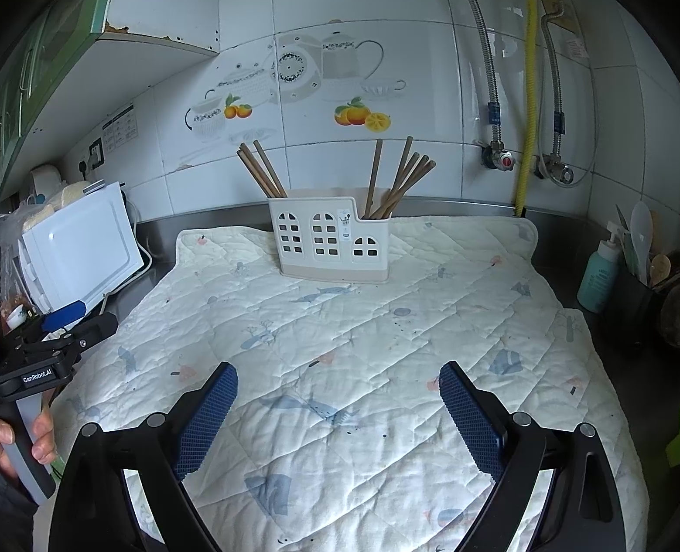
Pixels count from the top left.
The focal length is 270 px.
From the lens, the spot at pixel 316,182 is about 49.5 centimetres away.
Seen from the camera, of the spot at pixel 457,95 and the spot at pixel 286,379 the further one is the spot at pixel 457,95.
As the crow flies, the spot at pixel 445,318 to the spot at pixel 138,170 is 77.6 centimetres.
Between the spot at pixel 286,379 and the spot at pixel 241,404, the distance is 5.6 centimetres.
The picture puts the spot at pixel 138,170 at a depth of 52.1 centimetres.
